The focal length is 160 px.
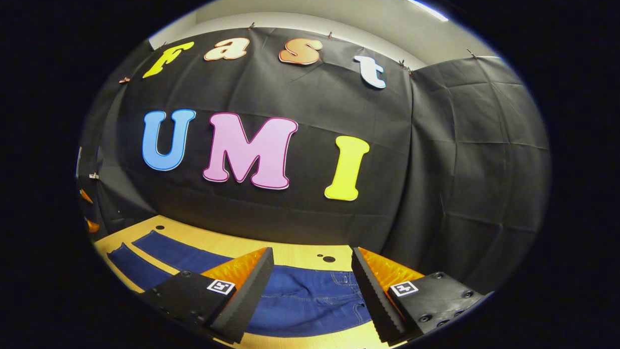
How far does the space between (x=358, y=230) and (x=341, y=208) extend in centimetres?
18.7

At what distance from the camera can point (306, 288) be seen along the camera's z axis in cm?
38.4

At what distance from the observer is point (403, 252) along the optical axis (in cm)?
70.1

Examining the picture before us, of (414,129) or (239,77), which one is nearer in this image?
(239,77)

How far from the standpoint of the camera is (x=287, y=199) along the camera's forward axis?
0.643 metres

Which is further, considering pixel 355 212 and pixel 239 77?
pixel 355 212

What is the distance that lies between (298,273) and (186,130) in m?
0.784

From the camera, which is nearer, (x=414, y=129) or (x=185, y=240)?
(x=185, y=240)

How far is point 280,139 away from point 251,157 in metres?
0.136

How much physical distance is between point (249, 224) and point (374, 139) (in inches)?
28.10

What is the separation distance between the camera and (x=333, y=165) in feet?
2.162

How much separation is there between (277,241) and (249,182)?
1.097ft

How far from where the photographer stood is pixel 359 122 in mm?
660

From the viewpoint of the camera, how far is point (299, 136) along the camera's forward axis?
23.97 inches

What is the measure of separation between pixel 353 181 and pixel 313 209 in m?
0.222

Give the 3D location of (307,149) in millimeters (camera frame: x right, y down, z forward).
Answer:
(-11, -112, 623)

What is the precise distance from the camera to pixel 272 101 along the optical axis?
56.7 centimetres

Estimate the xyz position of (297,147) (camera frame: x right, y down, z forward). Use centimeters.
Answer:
(-4.8, -11.7, 61.4)

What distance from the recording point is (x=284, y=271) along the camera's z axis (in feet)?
1.549

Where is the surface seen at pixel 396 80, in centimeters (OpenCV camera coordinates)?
(51.1, -64.1, 69.5)

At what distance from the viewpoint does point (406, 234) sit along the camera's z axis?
2.374ft
